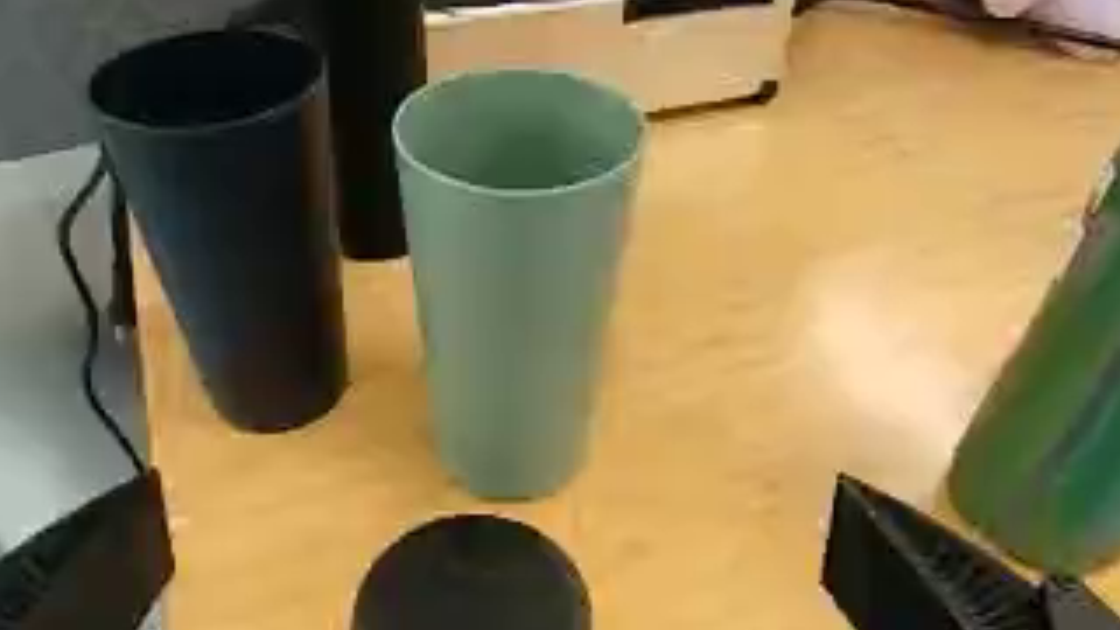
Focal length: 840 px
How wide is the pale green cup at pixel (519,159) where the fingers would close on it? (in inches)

Best guess: 2.8 inches.

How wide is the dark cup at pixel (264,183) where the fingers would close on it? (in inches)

Best guess: 2.9 inches.

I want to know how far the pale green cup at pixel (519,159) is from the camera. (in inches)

13.5 inches.

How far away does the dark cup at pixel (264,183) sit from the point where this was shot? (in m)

It's roughly 0.308 meters from the lens.

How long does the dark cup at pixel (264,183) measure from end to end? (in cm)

I'd say 17.8 centimeters.

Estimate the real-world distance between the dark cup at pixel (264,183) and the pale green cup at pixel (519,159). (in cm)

Looks like 10.2 centimeters.

